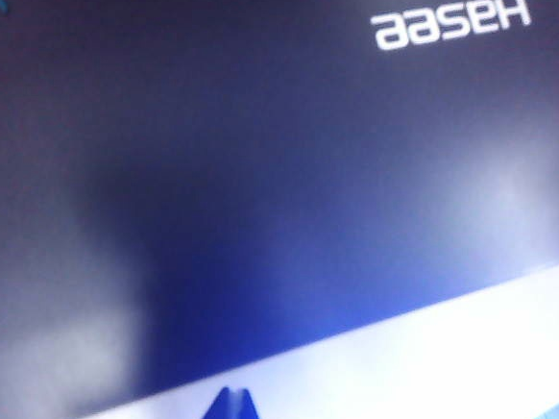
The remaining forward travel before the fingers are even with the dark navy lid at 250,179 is 26 mm.
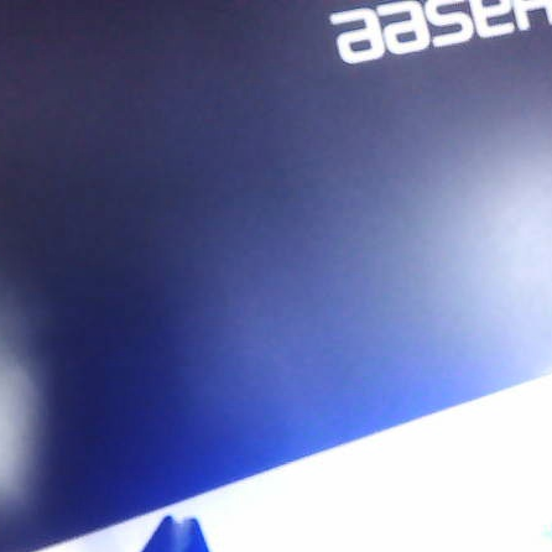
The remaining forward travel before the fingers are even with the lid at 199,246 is 19 mm.
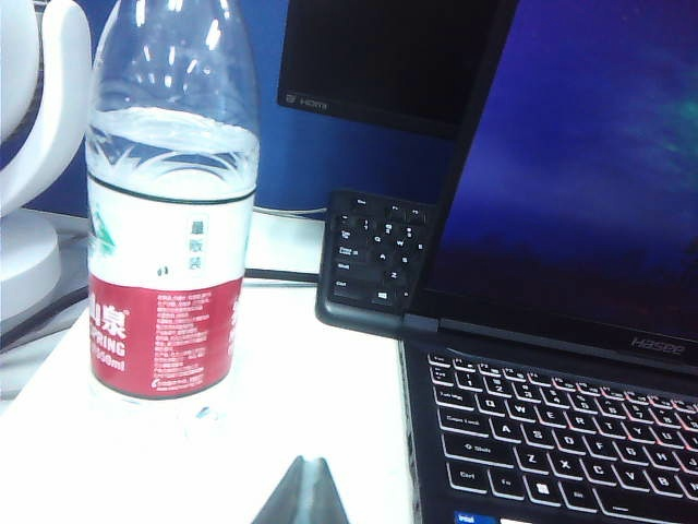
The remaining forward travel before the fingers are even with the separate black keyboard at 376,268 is 276 mm.
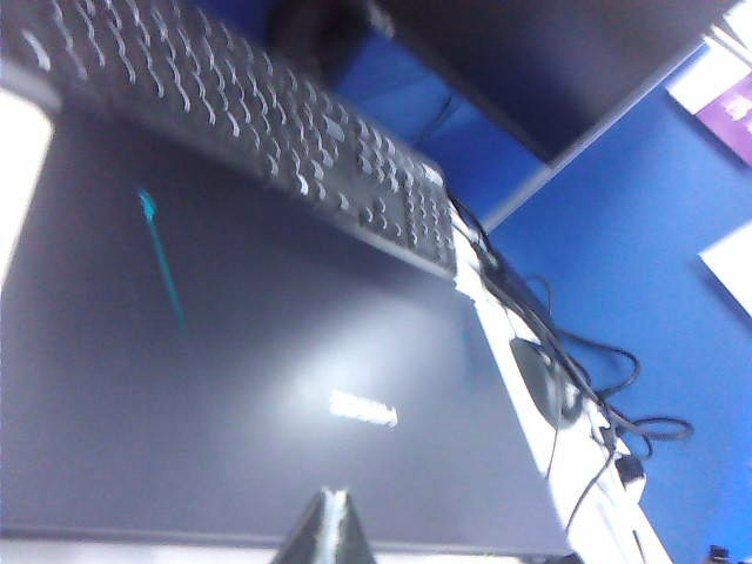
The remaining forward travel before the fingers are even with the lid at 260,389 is 150 mm.
